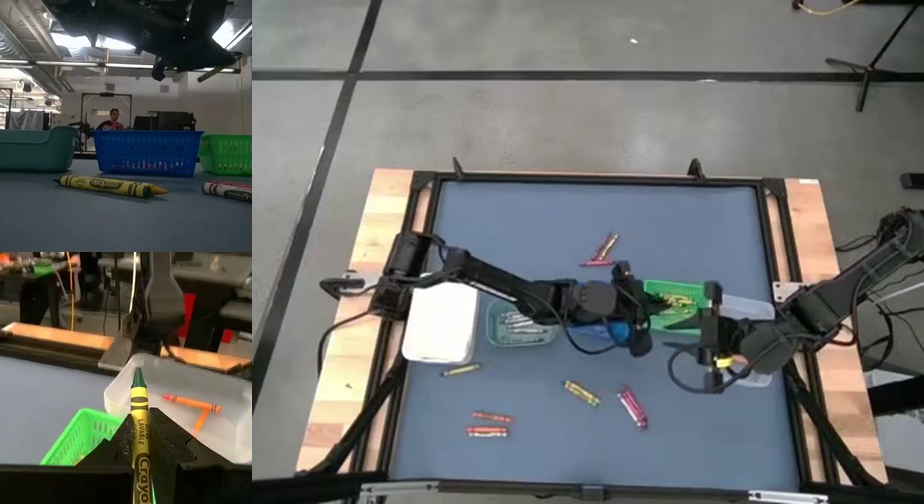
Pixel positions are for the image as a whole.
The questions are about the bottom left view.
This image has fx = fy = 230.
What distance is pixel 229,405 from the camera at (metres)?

Somewhere near 0.348 metres.

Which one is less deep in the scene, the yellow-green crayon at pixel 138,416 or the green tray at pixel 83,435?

The yellow-green crayon, I think.

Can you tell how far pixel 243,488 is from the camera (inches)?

It's about 1.4 inches away.

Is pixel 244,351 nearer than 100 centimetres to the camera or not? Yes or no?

No

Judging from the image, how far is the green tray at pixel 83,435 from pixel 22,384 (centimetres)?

18.5 centimetres

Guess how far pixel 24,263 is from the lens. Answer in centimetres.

It's roughly 167.8 centimetres from the lens.

